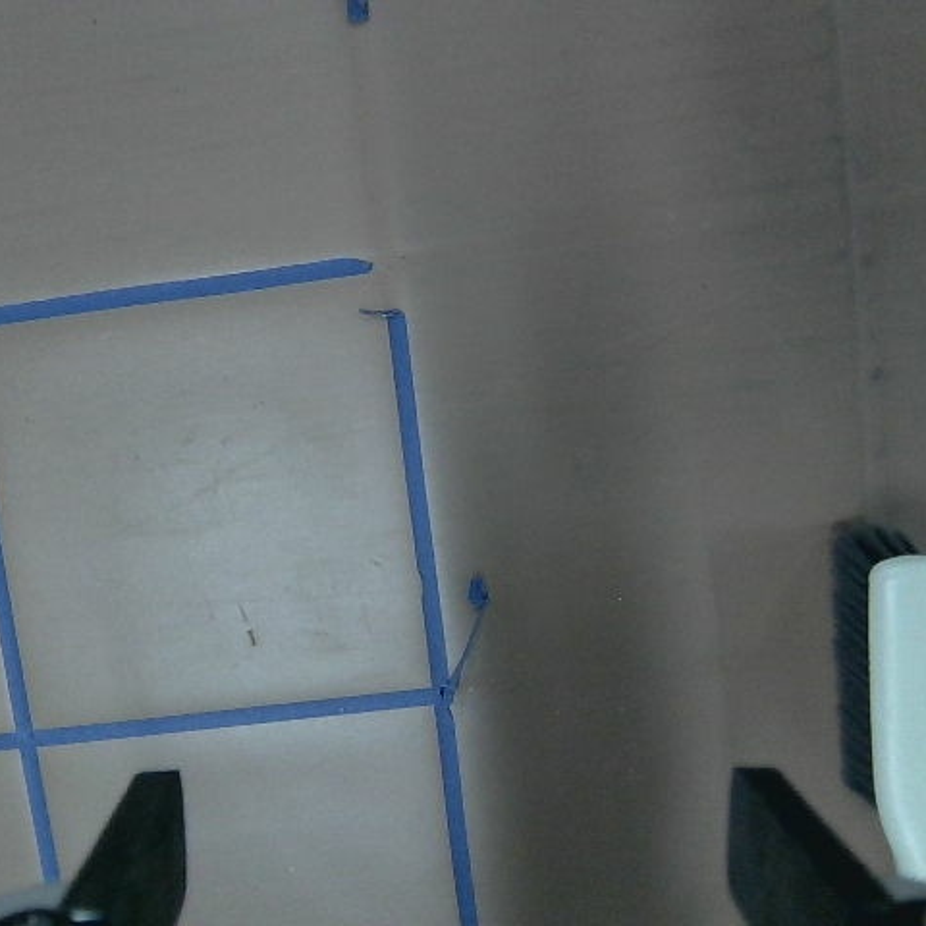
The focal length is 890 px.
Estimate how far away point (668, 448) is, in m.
0.48
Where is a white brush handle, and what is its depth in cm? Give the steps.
Position in the image: (911, 587)
Opposite edges: (910, 556), (914, 878)
Size in pixels = √((914 - 910)² + (878 - 556)²) = 322 px
Real size ≈ 16.3 cm
Depth = focal length × real size / size in pixels = 890 × 16.3 / 322 = 45.1 cm
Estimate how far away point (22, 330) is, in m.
0.49
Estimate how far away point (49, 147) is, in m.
0.48
